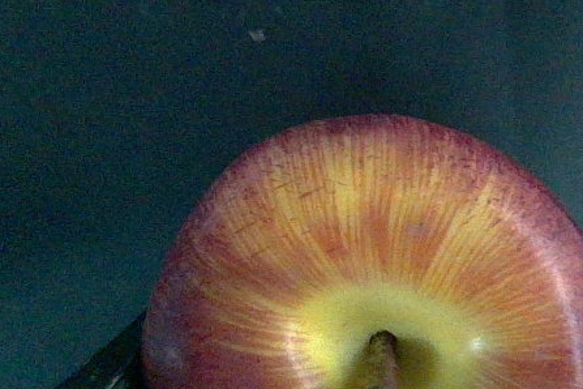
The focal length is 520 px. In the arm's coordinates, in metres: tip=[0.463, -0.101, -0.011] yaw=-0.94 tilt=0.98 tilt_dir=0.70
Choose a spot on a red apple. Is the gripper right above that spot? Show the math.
Red apple: at (382, 325)
Spot straight below the gripper: (376, 318)
Offset right in the image ≈ 0.001 m
Offset up in the image ≈ -0.007 m
Image right, in the arm's axes = (cos(yaw), sin(yaw)) = (cos(-0.94), sin(-0.94)) = (0.590, -0.808)
Image up, in the arm's axes = (-sin(yaw), cos(yaw)) = (0.808, 0.590)
Move = offset right × image right + offset up × image up = 0.001 × (0.590, -0.808) + (-0.007) × (0.808, 0.590) = (-0.005, -0.005) m
Target = tip + move = (0.463, -0.101) + (-0.005, -0.005) = (0.458, -0.106) m
Distance to move = √((-0.005)² + (-0.005)²) = 0.007 m
Lined up (within 0.02 m)? 0.007 < 0.02, so yes
